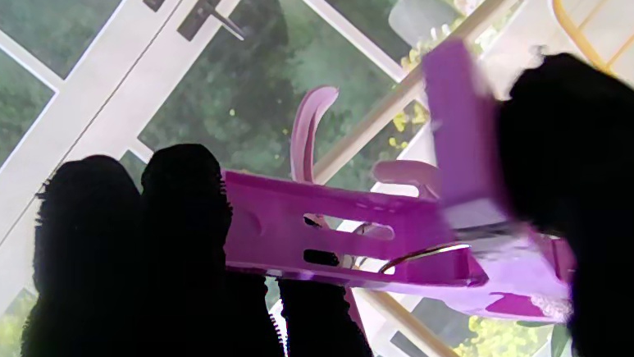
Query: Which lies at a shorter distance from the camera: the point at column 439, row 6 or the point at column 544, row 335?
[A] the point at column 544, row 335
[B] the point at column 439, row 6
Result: B
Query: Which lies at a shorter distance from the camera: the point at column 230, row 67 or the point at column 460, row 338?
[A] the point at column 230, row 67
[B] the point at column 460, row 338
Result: A
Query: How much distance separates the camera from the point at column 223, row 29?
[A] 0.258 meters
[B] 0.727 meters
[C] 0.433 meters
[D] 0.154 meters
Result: C
